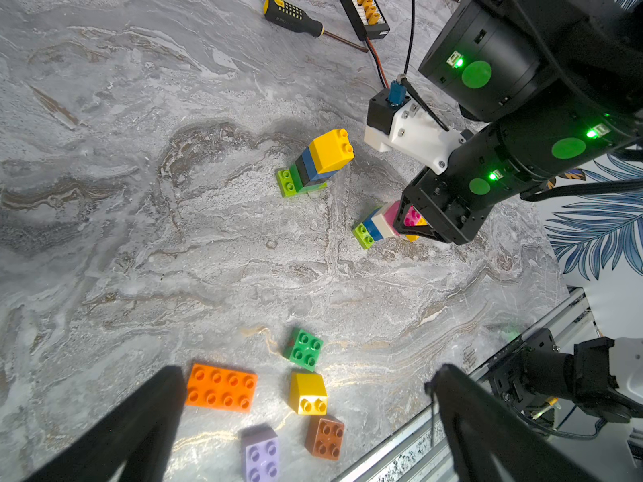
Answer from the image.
Operator: What's the depth to the spot at pixel [469, 99]? I need it in metres.
Robot: 0.192 m
Operator: Tell me the distance from the camera to the spot at pixel [614, 94]. I need it in metres.
Robot: 0.154 m
Operator: What's the distance from my viewpoint to the spot at pixel [161, 286]? I need it in metres.
Robot: 0.257 m
Operator: Does the spot at pixel [559, 164] lie farther from the camera than the spot at pixel [624, 172]?
Robot: no
Operator: Which of the spot at pixel [194, 166] and the spot at pixel [438, 81] is at the greater distance from the camera?
Robot: the spot at pixel [194, 166]
